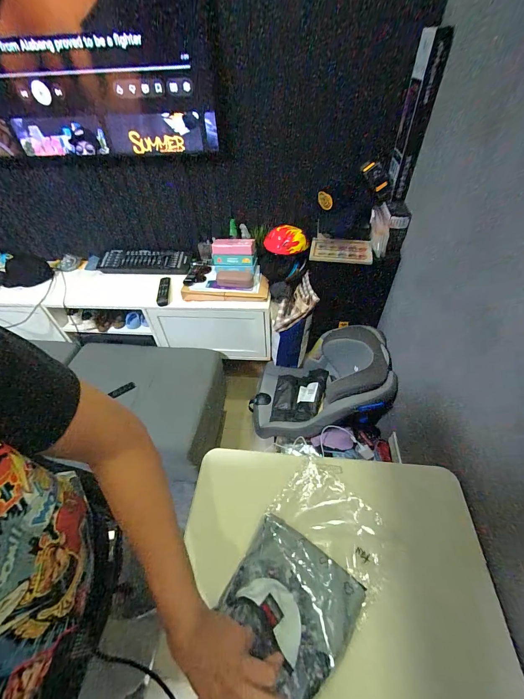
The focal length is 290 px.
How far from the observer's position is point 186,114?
3.345 ft

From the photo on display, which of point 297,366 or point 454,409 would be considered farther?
point 297,366

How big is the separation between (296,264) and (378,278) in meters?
0.36

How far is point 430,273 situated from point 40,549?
135.2 centimetres

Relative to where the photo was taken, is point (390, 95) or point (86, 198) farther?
point (86, 198)

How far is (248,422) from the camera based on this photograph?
1595 millimetres

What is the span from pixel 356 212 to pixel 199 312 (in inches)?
31.32

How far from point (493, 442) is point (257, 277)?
1.09 meters

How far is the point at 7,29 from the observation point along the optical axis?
0.93 metres

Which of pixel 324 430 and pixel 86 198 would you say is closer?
pixel 324 430

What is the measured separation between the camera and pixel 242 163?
3.602 feet

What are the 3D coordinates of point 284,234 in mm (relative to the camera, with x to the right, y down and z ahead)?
(95, -486, 1218)

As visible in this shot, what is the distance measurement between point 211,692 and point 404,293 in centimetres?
128.4

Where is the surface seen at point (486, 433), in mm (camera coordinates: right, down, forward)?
(789, 295, 1011)

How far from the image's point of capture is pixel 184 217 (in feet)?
4.55

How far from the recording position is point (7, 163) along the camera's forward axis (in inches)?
49.49

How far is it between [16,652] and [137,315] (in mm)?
1310

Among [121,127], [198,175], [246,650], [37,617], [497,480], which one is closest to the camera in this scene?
[37,617]

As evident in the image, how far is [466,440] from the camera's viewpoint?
3.410ft

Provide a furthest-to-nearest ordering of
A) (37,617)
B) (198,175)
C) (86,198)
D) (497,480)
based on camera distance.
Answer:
(86,198) > (198,175) > (497,480) > (37,617)

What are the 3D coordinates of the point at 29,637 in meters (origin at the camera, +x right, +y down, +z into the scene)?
(-0.214, 0.265, 0.265)

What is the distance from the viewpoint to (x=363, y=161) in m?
1.05

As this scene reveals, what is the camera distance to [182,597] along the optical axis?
0.35 metres
